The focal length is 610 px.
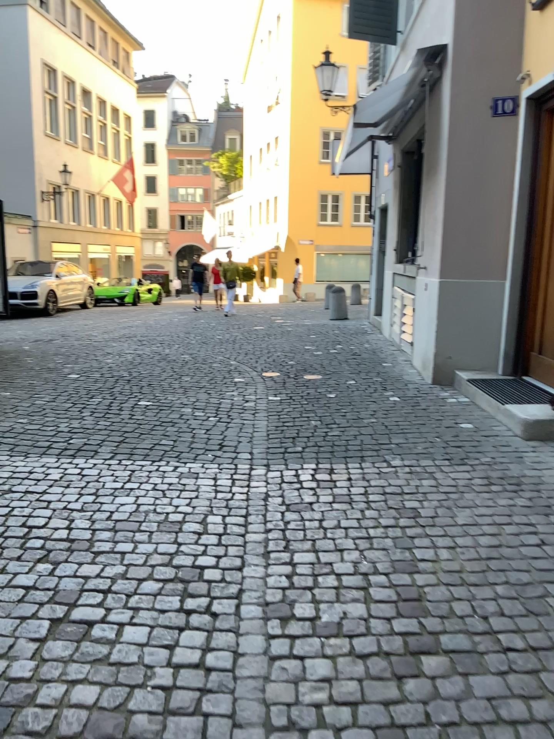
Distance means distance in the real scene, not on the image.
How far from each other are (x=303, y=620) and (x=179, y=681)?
19.7 inches

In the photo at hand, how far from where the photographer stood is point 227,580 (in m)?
2.42

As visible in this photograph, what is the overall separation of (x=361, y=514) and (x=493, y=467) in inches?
40.3

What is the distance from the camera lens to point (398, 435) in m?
4.25

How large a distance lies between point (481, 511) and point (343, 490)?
72 cm

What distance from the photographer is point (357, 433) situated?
4.34 m

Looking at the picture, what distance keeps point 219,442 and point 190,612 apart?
6.65 feet

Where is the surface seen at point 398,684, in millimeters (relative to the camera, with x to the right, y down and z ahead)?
(362, 954, 1815)

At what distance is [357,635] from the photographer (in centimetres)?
205

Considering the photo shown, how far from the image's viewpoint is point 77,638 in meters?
2.00

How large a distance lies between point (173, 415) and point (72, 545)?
2.16 meters

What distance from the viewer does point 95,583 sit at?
7.65ft

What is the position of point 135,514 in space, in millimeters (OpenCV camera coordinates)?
(-681, 740, 2980)

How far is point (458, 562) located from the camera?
8.21 ft

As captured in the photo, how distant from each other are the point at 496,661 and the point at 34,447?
9.85ft

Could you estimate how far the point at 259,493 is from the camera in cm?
331

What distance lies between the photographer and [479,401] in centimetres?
496

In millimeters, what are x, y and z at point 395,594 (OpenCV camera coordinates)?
(445, 868, 2283)
